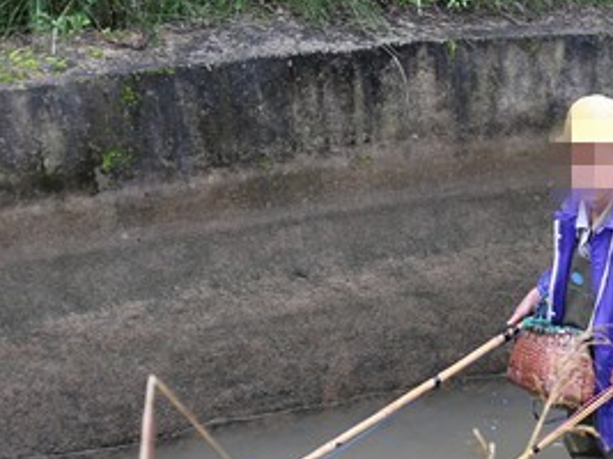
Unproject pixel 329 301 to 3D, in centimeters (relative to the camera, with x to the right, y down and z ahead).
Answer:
(9, 29, 503)

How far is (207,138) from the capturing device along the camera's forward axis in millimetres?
4798

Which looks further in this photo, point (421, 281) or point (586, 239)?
point (421, 281)

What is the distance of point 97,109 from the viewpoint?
15.3ft

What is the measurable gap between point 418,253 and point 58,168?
143 centimetres

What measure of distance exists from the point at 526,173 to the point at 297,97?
101 cm

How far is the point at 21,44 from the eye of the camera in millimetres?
4924

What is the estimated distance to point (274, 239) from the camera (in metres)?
4.96

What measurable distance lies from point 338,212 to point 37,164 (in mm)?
1138

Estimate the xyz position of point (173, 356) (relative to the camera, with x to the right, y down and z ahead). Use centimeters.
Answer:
(-51, 49, 491)

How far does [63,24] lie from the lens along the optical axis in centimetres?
499

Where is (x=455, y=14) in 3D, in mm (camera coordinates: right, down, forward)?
(611, -875, 5211)

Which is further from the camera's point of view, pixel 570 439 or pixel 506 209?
pixel 506 209

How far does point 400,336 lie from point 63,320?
1.31 metres

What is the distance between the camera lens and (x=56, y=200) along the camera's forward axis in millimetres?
4720

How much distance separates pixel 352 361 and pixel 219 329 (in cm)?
56

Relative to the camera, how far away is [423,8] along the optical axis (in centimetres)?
525

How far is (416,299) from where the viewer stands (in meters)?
5.11

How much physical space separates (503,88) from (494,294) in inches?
33.1

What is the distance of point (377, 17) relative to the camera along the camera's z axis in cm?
510
